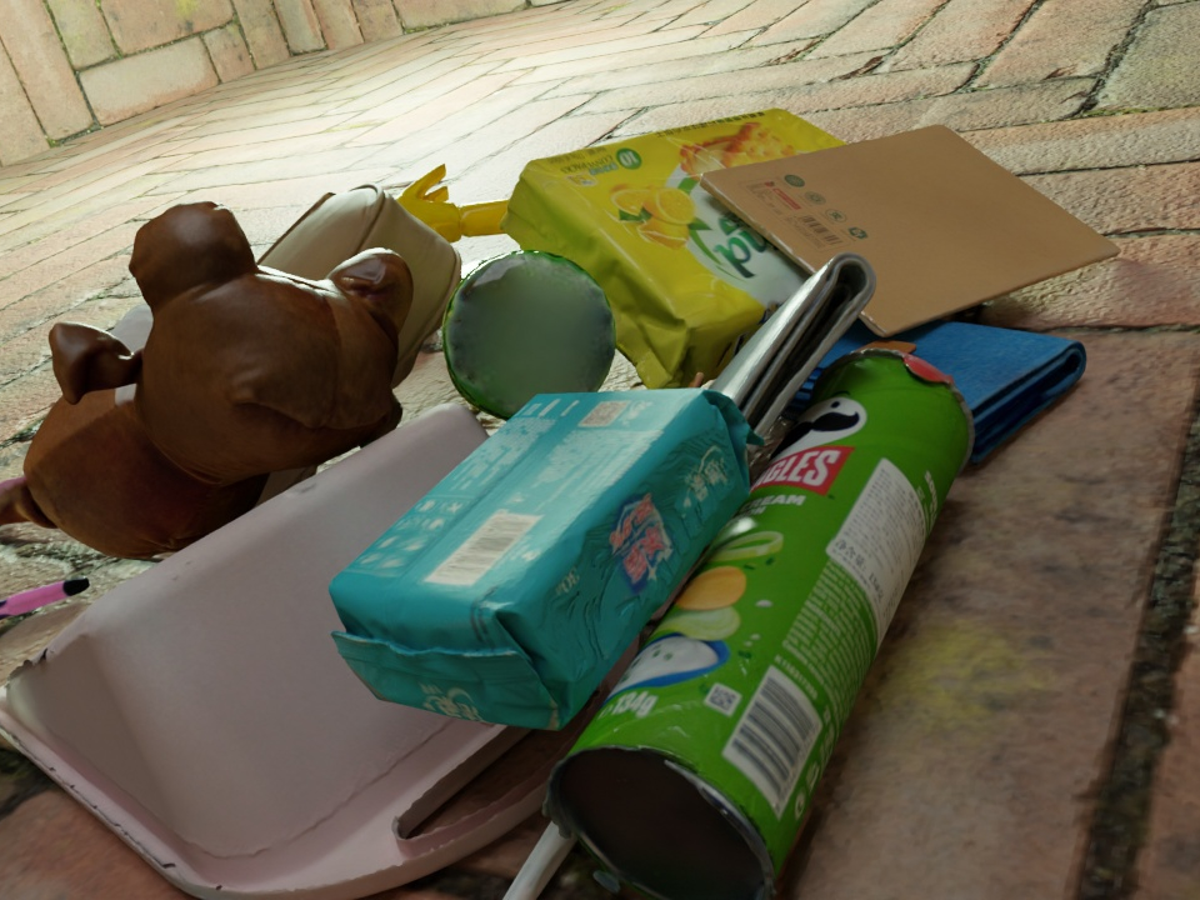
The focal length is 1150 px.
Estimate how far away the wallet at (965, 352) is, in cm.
56.0
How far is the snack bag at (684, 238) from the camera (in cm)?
65.5
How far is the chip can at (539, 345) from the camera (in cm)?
55.9
